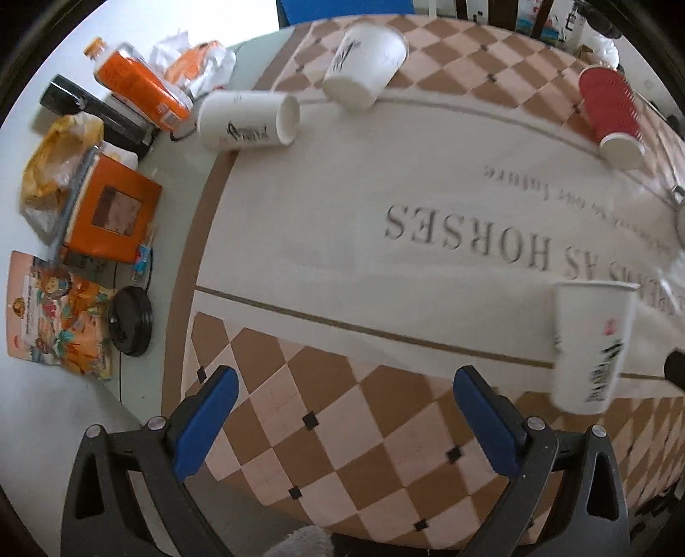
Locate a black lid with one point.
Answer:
(131,321)
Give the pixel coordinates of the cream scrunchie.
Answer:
no cream scrunchie visible
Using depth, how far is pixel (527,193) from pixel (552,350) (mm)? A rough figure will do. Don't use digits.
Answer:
one hundred thirty-two millimetres
